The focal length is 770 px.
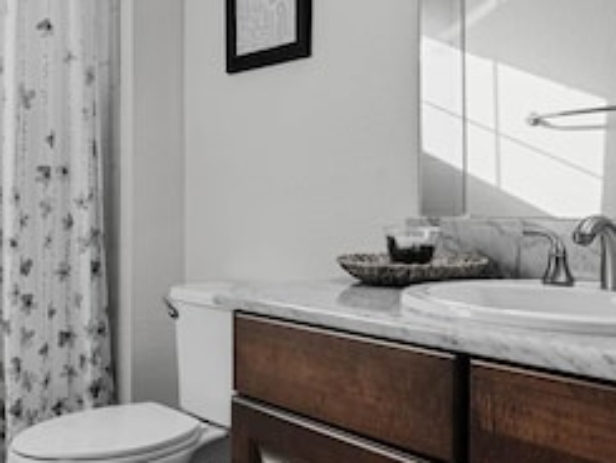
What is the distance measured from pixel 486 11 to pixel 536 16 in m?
0.11

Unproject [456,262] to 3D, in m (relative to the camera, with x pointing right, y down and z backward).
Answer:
(0.28, 0.06, -1.51)

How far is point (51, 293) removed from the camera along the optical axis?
236 centimetres

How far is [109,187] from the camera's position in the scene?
2.53 meters

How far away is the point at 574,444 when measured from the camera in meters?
0.89

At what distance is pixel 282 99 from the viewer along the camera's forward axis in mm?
2096

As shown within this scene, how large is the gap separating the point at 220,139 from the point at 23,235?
663mm

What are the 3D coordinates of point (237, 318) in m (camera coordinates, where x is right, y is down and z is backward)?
(-0.13, 0.16, -1.39)

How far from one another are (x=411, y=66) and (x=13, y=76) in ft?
3.96

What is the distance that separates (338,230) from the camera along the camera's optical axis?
77.1 inches

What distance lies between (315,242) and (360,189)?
0.69 feet

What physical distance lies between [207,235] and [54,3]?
0.87 metres

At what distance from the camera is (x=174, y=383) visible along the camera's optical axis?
2.48 meters

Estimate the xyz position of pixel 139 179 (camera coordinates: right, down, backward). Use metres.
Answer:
(-0.54, -0.16, -2.40)

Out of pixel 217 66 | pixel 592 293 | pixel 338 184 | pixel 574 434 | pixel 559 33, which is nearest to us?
pixel 574 434

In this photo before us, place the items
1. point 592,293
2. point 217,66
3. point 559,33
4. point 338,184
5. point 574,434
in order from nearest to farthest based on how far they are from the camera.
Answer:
point 574,434 → point 592,293 → point 559,33 → point 338,184 → point 217,66

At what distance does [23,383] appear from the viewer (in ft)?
7.49

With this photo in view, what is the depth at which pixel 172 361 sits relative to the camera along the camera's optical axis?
98.0 inches

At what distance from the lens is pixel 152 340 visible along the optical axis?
96.7 inches

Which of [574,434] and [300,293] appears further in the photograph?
[300,293]

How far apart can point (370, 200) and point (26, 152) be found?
1.11 m

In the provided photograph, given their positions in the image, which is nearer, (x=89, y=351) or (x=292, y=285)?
(x=292, y=285)
